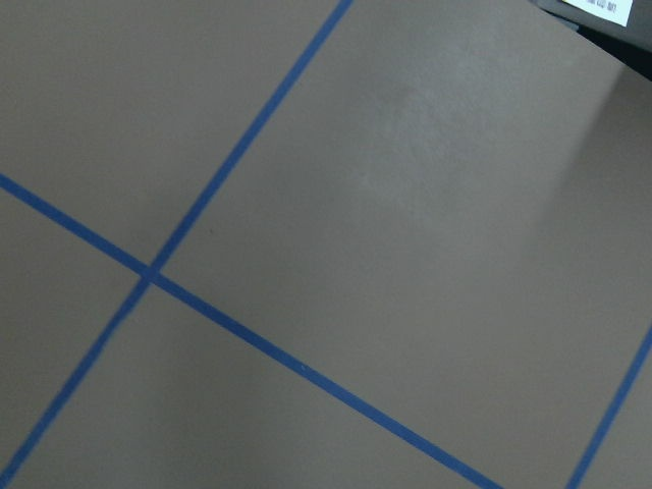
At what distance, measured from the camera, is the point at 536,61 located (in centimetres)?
36.6

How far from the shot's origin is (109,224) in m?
0.377

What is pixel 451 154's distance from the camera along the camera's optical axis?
36.9cm

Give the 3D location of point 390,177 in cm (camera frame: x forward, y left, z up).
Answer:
(37.0, -5.0, 5.1)

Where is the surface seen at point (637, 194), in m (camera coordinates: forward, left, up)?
(0.365, -0.241, 0.038)

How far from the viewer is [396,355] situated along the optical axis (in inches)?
14.61

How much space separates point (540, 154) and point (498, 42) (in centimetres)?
9.3

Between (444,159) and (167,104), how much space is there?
0.224m

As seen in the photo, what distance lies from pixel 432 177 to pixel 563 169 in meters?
0.102

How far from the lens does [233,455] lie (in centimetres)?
37.5

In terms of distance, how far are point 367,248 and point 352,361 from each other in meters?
0.090

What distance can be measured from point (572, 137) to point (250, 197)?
0.256m

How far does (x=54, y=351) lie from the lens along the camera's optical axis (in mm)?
379

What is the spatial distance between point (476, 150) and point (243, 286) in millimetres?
212

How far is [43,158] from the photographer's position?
378 mm

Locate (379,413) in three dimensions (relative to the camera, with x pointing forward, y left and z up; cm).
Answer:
(37.2, -4.1, -13.4)

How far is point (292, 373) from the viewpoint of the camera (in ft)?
1.226

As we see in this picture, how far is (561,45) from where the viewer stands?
36.5cm
